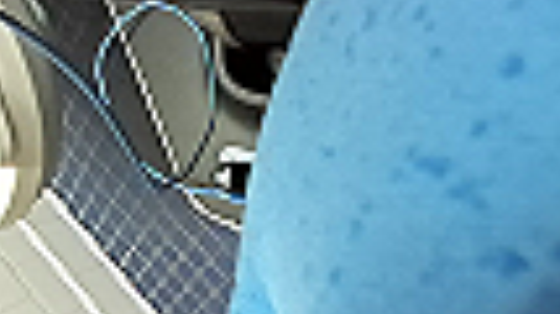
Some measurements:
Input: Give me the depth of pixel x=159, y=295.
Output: Measured from the camera, pixel x=159, y=295 is 108.1 centimetres away.
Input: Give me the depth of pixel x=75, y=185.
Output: Measured from the camera, pixel x=75, y=185 is 112.6 centimetres away.
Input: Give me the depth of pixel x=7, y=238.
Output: Measured from the camera, pixel x=7, y=238 is 108.7 centimetres away.
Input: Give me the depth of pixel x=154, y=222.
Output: Measured from the camera, pixel x=154, y=222 is 103.1 centimetres away.
